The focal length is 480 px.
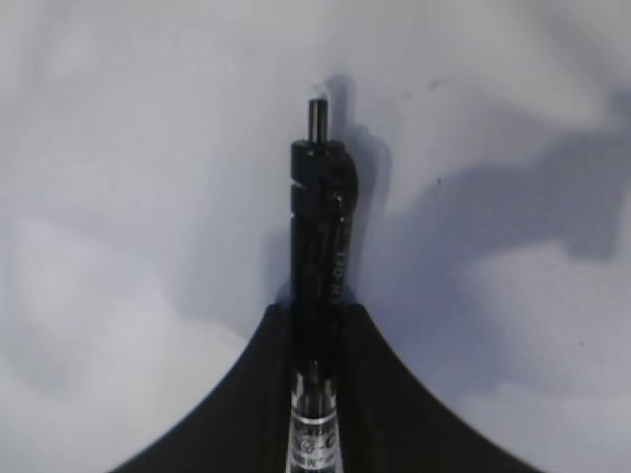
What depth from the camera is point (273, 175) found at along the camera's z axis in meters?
0.109

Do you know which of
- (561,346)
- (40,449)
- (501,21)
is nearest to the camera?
(501,21)

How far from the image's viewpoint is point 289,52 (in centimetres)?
10.0

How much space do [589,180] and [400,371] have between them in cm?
5.9

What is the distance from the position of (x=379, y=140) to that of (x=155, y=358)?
0.081 metres

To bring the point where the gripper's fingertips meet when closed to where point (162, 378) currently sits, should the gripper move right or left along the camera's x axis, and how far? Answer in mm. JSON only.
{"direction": "left", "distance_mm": 40}

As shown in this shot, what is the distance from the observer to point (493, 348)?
0.391 ft

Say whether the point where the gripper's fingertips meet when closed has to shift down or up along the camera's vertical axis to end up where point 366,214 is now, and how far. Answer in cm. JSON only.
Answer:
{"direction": "up", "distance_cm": 2.6}

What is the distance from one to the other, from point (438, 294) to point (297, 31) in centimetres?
6.7

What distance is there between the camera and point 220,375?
0.129 m

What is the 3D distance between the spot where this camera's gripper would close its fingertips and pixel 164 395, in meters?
0.048

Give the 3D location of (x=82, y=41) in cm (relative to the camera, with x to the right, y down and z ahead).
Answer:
(-5.0, -3.7, 10.3)

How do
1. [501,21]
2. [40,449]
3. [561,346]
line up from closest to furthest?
[501,21]
[561,346]
[40,449]

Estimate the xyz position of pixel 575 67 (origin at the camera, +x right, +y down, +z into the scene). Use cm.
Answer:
(5.1, -3.0, 9.7)

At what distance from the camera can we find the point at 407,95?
0.101 metres

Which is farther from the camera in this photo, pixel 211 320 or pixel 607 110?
pixel 211 320

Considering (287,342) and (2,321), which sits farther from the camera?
(2,321)

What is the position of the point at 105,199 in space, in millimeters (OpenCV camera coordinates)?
(-50, -4, 115)

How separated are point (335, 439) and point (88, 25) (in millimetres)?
110

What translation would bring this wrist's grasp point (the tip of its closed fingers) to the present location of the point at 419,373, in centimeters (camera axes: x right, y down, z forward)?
(2.7, 1.4, 0.2)

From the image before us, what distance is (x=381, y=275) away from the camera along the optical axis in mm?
115

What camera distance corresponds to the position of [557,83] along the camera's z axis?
98 mm

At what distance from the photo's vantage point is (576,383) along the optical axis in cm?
12.0

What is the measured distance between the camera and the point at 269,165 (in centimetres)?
10.9

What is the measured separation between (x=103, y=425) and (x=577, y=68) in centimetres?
14.8
